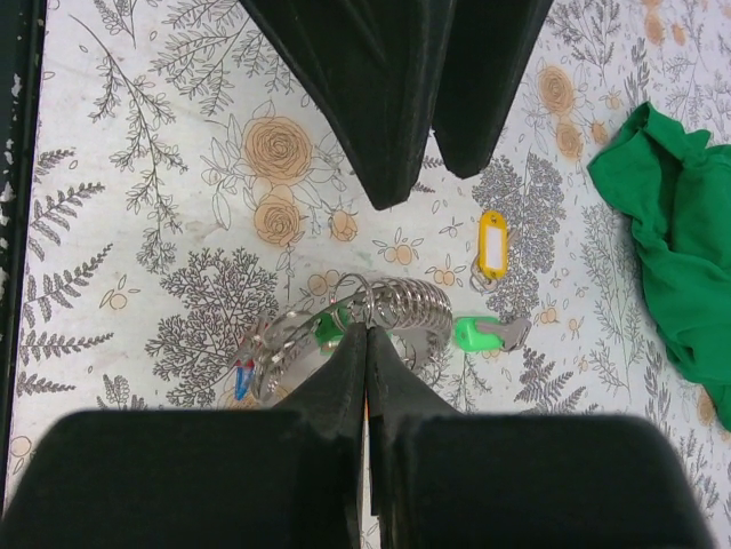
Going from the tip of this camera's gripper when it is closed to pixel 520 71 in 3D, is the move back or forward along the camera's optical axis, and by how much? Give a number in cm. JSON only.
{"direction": "back", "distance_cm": 3.0}

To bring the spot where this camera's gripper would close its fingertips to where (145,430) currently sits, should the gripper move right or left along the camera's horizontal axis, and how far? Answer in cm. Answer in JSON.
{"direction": "left", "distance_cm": 1.6}

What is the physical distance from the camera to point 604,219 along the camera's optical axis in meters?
0.365

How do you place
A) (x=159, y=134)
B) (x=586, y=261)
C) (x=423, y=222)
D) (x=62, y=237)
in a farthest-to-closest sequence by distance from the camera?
(x=586, y=261) → (x=423, y=222) → (x=159, y=134) → (x=62, y=237)

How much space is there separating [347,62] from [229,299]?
0.161 metres

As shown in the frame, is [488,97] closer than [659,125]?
Yes

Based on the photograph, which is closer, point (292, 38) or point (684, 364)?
point (292, 38)

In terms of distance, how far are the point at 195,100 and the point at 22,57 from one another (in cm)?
7.5

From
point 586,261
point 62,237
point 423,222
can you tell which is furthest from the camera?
point 586,261

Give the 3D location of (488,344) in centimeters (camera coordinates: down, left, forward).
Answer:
(4.2, -7.7, 29.2)

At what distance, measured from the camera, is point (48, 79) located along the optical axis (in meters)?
0.206

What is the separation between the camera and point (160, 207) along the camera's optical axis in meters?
0.223

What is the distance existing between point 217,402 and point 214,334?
3.5 centimetres

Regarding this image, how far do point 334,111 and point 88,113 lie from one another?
16.6cm

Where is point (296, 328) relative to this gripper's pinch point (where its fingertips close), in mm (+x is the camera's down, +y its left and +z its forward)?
(0, 27, 18)

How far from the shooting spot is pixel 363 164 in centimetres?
11.2

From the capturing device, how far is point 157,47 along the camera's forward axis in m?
0.227

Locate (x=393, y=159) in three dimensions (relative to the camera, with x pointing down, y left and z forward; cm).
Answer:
(-2.8, -0.6, 10.6)

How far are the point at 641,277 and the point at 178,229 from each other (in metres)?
0.364

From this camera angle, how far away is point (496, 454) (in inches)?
1.27

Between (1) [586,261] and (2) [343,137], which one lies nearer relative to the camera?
(2) [343,137]

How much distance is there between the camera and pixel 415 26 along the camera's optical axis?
0.086m

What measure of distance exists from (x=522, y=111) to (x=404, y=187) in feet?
0.878

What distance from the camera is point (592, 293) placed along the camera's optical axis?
35.2 cm

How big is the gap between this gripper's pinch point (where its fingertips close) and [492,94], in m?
0.082

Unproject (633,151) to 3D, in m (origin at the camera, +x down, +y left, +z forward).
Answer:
(-0.104, -0.215, 0.360)

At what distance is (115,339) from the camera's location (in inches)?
8.31
